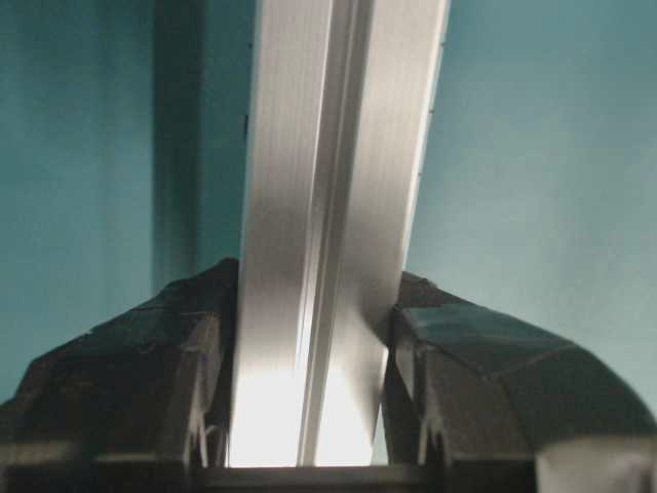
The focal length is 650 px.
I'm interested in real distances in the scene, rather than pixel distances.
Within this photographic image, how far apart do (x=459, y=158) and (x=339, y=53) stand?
109 millimetres

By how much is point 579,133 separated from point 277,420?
5.55 inches

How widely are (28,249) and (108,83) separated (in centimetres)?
6.4

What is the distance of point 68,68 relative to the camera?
0.200 meters

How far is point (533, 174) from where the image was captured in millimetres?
213

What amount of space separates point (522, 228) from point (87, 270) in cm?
14.8

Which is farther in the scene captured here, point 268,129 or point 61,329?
point 61,329

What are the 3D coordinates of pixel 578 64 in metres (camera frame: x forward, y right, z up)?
(0.202, 0.081, 0.055)

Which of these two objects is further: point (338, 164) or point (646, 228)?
point (646, 228)

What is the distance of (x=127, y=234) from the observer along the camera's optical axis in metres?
0.219

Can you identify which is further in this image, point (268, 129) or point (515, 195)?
point (515, 195)

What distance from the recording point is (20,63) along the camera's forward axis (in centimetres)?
20.0

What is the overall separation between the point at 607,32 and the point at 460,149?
0.056 metres

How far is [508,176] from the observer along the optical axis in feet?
0.699

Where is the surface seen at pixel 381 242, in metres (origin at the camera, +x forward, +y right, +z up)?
(0.118, 0.012, 0.000)

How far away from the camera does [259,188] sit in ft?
0.374

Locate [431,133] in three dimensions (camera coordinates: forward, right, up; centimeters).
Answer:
(20.8, 3.7, 3.5)

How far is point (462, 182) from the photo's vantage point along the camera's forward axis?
0.214 metres

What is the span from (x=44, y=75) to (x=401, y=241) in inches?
5.49

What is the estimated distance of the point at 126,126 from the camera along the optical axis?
0.676 feet

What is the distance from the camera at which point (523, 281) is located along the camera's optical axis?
0.740ft
